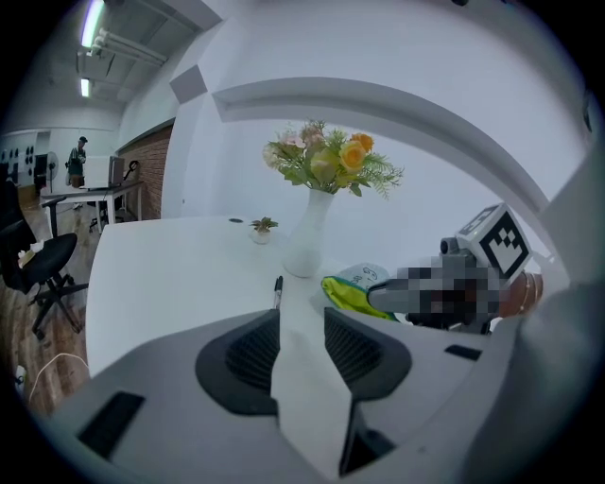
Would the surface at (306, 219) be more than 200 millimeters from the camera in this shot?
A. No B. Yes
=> B
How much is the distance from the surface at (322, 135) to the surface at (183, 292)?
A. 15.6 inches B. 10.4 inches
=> A
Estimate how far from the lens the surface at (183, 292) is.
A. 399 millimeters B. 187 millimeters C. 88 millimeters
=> B
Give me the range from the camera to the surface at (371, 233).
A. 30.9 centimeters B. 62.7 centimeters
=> B
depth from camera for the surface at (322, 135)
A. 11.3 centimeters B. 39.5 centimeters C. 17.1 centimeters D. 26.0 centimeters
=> D
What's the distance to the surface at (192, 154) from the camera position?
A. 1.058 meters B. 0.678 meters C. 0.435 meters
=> B
